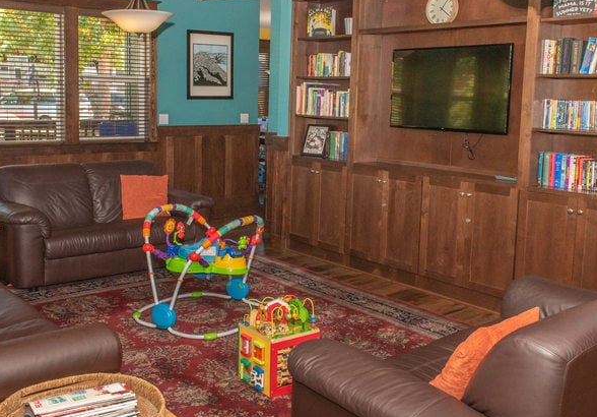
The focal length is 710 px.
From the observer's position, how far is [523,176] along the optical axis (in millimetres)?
4919

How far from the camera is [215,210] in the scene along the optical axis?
8.34m

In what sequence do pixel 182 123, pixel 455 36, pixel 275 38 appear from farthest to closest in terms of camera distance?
pixel 182 123, pixel 275 38, pixel 455 36

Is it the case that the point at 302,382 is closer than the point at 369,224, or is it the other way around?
the point at 302,382

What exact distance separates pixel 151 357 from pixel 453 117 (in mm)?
3048

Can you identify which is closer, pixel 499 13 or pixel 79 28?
pixel 499 13

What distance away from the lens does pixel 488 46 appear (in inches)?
210

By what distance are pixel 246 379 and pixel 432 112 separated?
2995 mm

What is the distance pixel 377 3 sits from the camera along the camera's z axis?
6.02 meters

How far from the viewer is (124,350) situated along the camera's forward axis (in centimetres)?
410

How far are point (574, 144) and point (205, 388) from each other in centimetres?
308

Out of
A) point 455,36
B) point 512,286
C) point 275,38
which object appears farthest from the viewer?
point 275,38

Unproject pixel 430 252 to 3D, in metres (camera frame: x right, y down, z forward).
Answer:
(1.01, 0.34, 5.53)

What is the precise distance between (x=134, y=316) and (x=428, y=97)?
2.92 meters

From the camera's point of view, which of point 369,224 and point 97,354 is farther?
point 369,224

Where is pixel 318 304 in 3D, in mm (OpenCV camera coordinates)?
(141, 693, 5175)

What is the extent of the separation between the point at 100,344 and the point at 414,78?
409 cm

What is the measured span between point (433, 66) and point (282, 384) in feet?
10.4

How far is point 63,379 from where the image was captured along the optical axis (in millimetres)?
2277

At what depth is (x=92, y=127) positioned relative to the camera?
7.48 meters

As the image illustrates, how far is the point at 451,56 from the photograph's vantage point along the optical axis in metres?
5.62

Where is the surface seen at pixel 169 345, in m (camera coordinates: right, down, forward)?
(-0.77, 0.81, 4.21)

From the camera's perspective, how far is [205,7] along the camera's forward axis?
818cm
